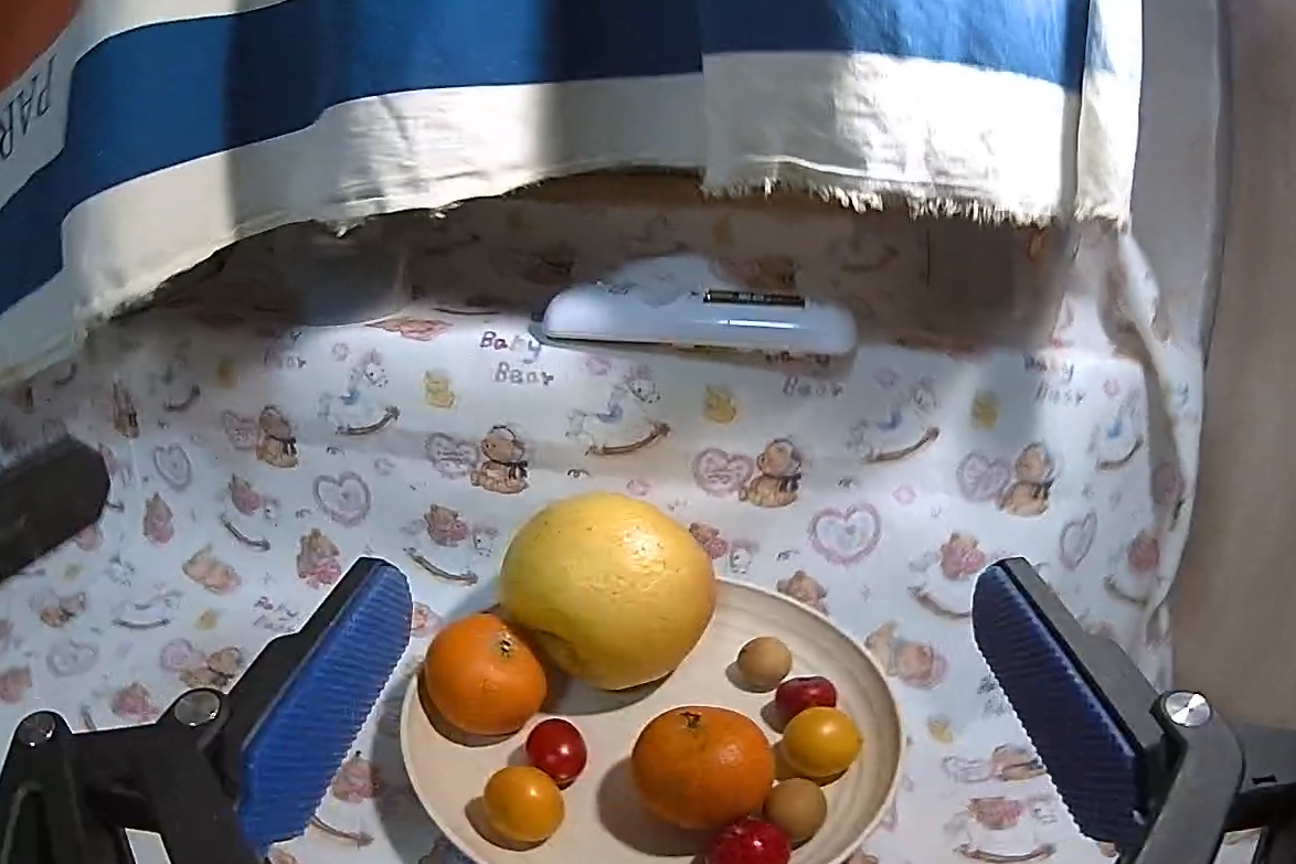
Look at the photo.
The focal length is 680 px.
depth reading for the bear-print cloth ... 12.8 inches.
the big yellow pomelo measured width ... 3.3 inches.
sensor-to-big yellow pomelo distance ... 9.4 inches.
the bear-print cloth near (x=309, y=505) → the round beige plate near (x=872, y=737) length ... 12.0 inches.
